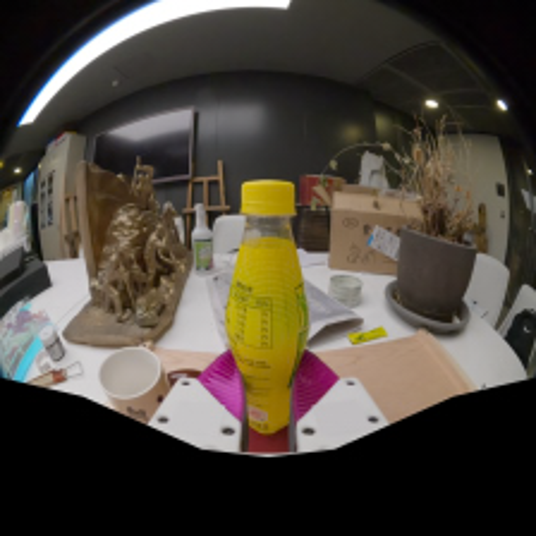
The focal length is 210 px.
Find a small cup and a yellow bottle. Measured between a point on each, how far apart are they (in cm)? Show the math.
Small cup: at (135, 381), depth ≈ 19.6 cm
Yellow bottle: at (266, 317), depth ≈ 9.8 cm
Gap across the image ≈ 21.1 cm
Depth gap = 19.6 − 9.8 = 9.8 cm
Distance = √(gap across the image² + depth gap²) = √(21.1² + 9.8²) = 23.3 cm
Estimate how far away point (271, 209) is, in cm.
9.4
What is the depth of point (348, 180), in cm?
226.9
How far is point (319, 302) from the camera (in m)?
0.47
